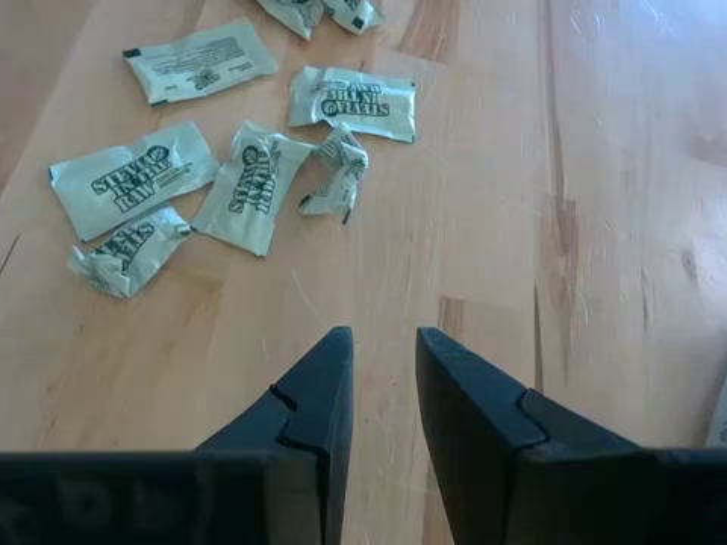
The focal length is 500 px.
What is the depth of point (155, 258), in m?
0.183
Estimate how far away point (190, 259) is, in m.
0.192
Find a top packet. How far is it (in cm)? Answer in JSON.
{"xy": [188, 68], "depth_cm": 22.1}
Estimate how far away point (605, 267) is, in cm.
23.0
